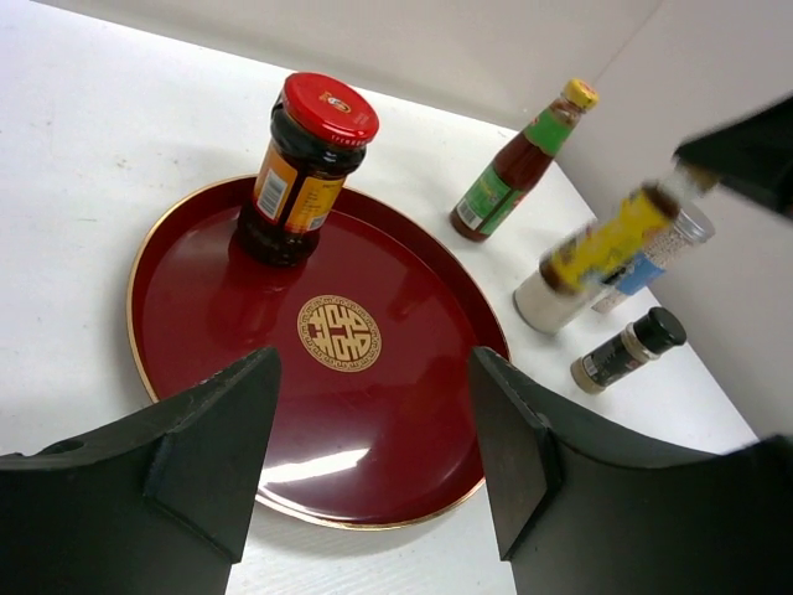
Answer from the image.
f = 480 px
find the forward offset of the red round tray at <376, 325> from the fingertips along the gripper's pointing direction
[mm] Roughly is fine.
159 mm
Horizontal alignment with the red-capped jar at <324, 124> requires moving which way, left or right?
left
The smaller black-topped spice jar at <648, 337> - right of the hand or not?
yes
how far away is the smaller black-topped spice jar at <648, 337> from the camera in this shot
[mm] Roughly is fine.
430 mm
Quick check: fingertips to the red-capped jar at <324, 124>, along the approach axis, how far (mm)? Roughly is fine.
186 mm
